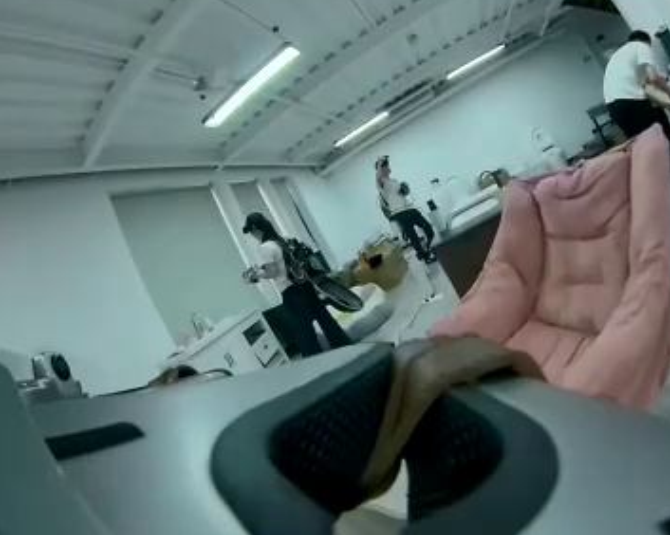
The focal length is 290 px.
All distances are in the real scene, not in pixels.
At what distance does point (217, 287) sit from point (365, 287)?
1792 mm

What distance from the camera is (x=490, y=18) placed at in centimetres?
284.1

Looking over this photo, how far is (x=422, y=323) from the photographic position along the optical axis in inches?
95.97

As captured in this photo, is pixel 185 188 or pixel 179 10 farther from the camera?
pixel 185 188

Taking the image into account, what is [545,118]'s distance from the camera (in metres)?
3.48

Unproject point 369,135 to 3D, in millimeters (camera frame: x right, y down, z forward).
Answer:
(519, -2170, 4371)

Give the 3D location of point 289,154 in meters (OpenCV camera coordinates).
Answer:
(-0.841, -1.931, 4.771)

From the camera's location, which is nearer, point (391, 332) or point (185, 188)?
point (391, 332)

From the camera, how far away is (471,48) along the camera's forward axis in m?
3.28

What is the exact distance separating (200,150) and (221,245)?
131.1 cm

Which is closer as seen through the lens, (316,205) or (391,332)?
(391,332)

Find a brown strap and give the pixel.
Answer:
(450, 374)

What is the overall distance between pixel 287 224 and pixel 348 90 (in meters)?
2.34

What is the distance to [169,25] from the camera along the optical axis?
53.69 inches

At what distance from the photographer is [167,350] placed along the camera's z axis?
2.62m

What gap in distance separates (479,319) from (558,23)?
5550 mm

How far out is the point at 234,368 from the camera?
8.489 feet

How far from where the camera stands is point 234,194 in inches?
167.31
